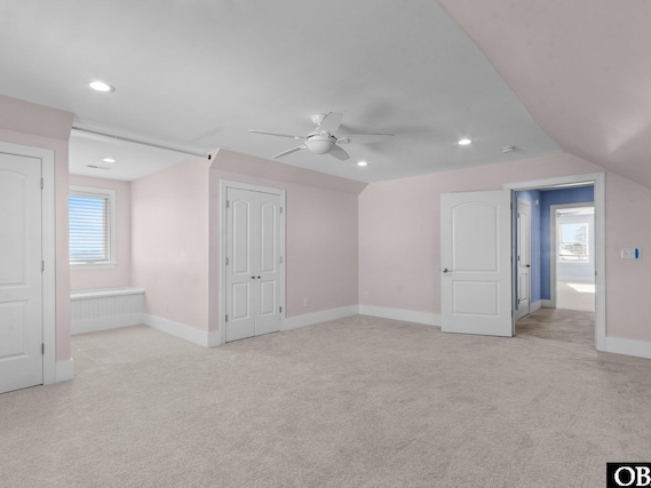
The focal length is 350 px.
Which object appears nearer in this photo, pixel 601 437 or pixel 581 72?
pixel 581 72

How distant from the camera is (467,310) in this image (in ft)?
17.6

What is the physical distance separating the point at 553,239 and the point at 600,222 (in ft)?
11.7

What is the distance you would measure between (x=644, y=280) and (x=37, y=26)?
610cm

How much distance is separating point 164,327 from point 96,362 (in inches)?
59.6

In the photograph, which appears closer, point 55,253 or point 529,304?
point 55,253

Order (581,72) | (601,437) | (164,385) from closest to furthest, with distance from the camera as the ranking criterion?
(581,72) → (601,437) → (164,385)

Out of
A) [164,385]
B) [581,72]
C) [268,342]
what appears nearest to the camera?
[581,72]

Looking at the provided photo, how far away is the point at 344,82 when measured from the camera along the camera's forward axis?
2.71 meters

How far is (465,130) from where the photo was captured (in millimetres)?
3827

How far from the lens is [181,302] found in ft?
17.3

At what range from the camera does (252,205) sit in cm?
526

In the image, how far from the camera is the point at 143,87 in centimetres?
286

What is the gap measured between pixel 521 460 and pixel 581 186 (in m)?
6.88

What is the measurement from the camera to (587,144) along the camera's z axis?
3530mm

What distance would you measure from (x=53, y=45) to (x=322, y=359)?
366 centimetres

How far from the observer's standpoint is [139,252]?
6.36 metres

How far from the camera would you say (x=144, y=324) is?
609cm

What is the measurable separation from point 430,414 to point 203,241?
3.53 m

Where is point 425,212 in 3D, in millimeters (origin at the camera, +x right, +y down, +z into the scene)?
(1711, -550, 6084)

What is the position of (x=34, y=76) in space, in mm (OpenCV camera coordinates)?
(-2176, -1258, 2650)

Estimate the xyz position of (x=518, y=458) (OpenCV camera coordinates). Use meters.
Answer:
(1.18, 1.32, 2.17)
